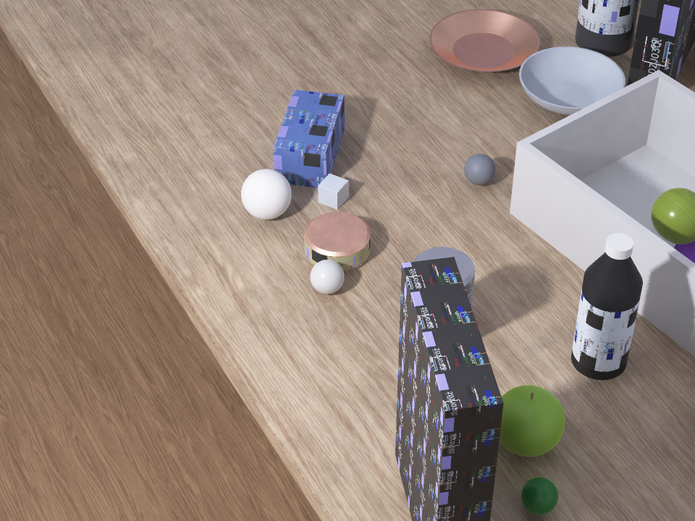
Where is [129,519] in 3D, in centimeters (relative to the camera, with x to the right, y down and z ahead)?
(-35.6, 42.3, 225.1)

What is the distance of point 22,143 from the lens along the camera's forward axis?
2.97m

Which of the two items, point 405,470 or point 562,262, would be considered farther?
point 562,262

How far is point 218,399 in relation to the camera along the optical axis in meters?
2.44

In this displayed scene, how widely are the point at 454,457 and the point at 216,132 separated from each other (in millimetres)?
854

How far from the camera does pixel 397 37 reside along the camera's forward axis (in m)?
2.14

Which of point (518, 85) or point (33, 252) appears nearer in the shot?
point (518, 85)

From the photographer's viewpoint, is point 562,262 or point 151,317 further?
point 151,317

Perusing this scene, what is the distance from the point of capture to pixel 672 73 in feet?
6.59

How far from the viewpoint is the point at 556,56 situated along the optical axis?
206.0cm

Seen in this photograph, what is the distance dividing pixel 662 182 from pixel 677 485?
1.695 ft

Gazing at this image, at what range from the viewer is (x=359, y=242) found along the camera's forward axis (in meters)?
1.75

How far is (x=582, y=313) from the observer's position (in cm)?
158.1

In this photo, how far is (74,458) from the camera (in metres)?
2.34

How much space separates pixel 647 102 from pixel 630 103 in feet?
0.13

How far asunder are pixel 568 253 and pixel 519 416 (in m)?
0.34

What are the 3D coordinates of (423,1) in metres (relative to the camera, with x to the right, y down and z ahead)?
(0.123, -0.416, 2.218)
